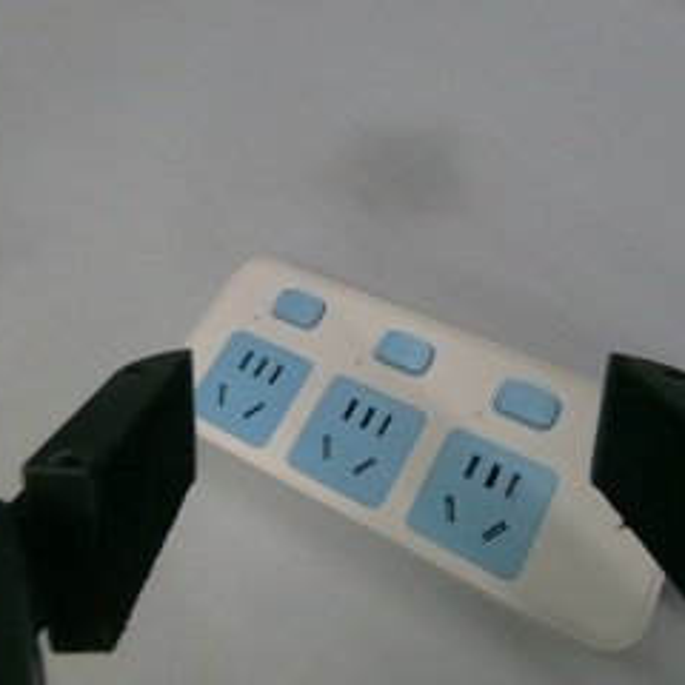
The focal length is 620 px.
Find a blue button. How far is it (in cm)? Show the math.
Location: (523, 403)
Edges: (500, 390), (554, 416)
Apparent span = √((554 − 500)² + (416 − 390)²) = 60 px
Actual span ≈ 1.7 cm
Depth = focal length × actual span / apparent span = 620 × 1.7 / 60 = 17.6 cm
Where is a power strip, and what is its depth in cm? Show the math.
Location: (420, 426)
Edges: (389, 538), (487, 344)
Apparent span = √((487 − 389)² + (538 − 344)²) = 217 px
Actual span ≈ 6.8 cm
Depth = focal length × actual span / apparent span = 620 × 6.8 / 217 = 19.4 cm
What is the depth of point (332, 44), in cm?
32.6
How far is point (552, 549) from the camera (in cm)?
16.8
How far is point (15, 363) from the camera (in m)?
0.274
